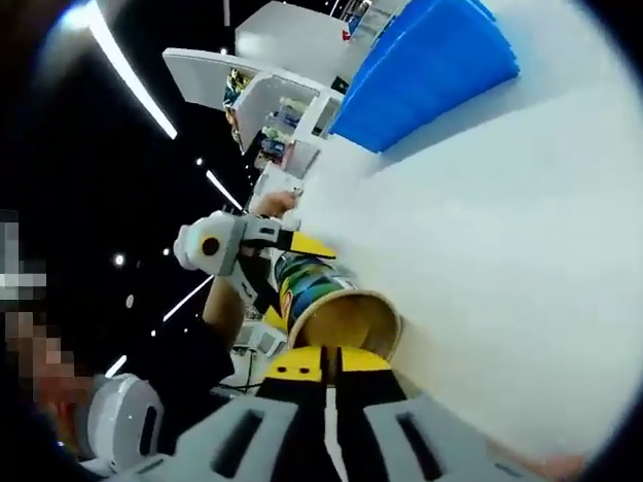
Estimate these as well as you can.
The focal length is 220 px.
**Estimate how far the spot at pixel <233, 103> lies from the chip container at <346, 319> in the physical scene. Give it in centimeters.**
My estimate is 129.1 centimetres.

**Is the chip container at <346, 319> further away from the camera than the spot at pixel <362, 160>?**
No

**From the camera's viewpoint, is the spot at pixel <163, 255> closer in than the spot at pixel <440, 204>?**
No

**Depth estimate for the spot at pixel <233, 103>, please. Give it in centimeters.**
Its depth is about 97.4 centimetres.

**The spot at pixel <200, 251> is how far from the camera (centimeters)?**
Estimated at 21.5 centimetres.

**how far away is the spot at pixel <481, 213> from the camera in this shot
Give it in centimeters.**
That's 9.3 centimetres.

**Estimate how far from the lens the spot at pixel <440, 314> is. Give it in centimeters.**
The depth is 10.0 centimetres.

